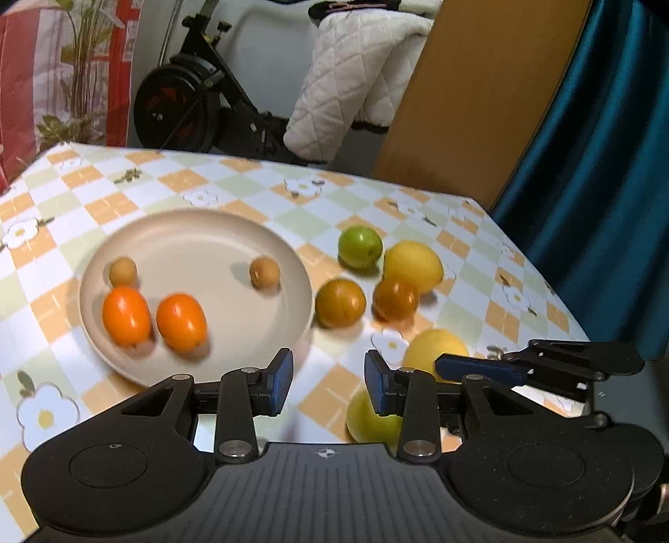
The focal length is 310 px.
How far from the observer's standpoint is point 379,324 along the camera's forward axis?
0.982ft

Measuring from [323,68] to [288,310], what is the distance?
772 millimetres

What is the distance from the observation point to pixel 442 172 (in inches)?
27.79

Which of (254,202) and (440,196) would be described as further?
(440,196)

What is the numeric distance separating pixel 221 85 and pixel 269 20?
441mm

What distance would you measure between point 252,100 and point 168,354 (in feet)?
4.758

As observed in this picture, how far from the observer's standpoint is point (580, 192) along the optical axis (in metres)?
0.503

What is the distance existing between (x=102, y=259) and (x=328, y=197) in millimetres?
325

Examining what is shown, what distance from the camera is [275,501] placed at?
4.3 centimetres

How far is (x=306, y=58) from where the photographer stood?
3.656 ft

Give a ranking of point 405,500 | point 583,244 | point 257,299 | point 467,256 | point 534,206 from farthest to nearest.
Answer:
point 534,206 → point 583,244 → point 467,256 → point 257,299 → point 405,500

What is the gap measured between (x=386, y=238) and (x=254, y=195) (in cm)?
18.9

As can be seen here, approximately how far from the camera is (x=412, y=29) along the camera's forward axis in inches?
25.43

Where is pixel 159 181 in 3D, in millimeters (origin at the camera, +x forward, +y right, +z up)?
(360, -237, 132)

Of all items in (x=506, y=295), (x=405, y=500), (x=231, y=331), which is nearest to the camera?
(x=405, y=500)

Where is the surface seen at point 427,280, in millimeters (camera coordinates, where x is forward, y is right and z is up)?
(315, 96, -2)

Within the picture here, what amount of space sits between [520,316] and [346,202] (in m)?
0.313

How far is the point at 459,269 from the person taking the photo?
0.430 meters

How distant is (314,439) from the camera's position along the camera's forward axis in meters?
0.196

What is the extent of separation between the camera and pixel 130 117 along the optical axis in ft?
3.665

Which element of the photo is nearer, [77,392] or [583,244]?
[77,392]

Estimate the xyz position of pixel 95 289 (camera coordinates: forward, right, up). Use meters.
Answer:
(0.196, -0.193, -0.009)

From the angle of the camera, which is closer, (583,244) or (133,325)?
(133,325)
